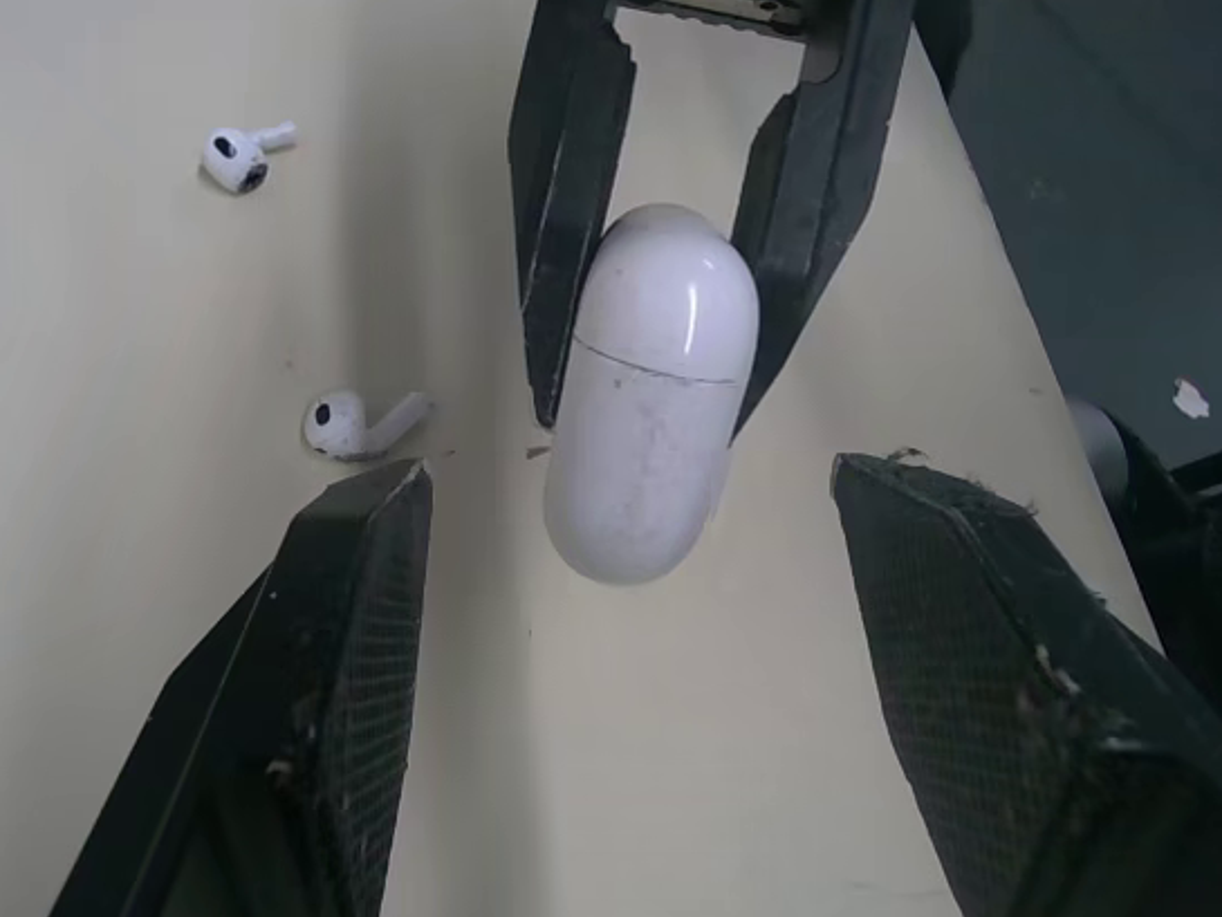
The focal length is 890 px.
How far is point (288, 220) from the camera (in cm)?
25.0
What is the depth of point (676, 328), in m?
0.089
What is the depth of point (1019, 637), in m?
0.065
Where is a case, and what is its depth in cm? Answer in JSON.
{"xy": [649, 393], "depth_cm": 8.9}
